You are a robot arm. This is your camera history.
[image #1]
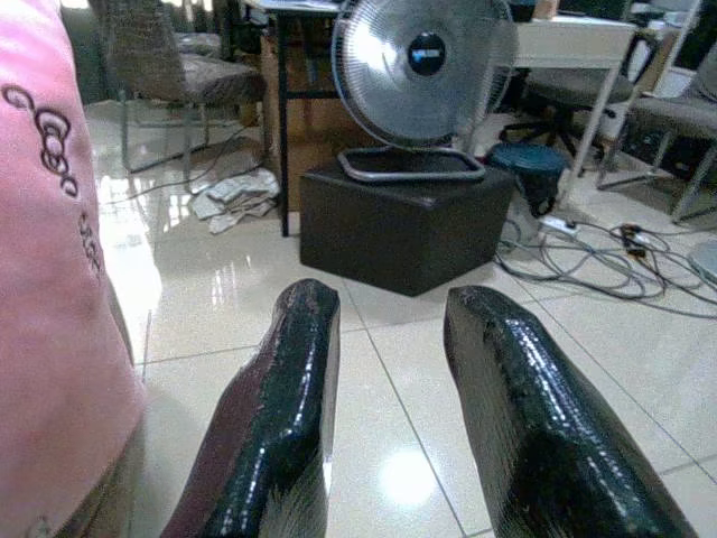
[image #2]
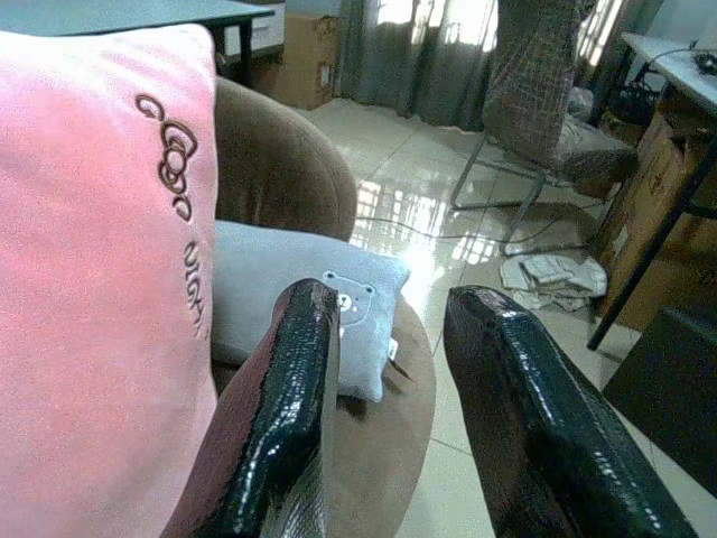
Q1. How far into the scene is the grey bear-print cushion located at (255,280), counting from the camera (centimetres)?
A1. 54.0 centimetres

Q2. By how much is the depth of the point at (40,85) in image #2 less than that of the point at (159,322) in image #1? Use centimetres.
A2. 91.1 centimetres

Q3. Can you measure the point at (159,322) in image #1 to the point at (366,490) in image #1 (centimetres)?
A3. 63.2 centimetres

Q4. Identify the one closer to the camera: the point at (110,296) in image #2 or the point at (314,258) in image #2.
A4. the point at (110,296) in image #2

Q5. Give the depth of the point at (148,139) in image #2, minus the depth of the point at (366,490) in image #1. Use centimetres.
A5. -57.7 centimetres

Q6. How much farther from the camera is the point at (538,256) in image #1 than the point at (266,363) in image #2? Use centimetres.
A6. 135.3 centimetres

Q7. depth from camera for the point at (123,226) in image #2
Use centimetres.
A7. 21.9 centimetres

